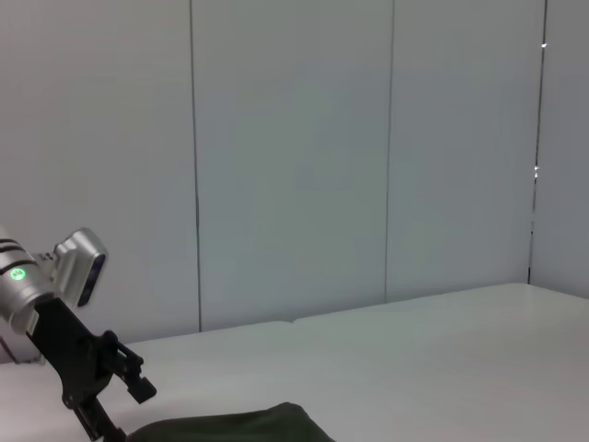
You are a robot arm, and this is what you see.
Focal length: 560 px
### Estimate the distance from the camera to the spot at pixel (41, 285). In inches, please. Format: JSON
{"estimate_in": 22.3}

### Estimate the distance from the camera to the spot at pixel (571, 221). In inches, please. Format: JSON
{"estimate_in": 45.7}

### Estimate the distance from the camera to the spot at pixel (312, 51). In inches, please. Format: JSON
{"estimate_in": 38.1}

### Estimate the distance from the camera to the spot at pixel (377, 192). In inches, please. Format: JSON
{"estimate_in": 42.4}

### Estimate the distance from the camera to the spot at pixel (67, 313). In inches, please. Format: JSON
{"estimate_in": 21.9}

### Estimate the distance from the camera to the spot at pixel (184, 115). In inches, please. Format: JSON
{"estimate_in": 35.1}

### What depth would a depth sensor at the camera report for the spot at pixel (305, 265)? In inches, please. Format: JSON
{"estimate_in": 40.8}

